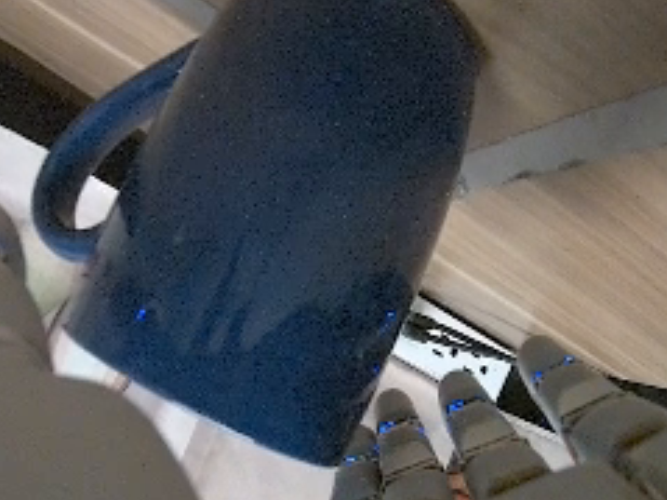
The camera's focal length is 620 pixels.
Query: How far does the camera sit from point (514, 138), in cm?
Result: About 19.5cm
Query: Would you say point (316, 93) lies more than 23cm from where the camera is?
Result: No
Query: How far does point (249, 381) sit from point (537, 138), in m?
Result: About 0.115m
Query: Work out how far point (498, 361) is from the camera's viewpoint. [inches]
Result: About 18.5in
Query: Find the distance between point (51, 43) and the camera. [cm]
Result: About 34.2cm
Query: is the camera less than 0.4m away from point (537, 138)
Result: Yes
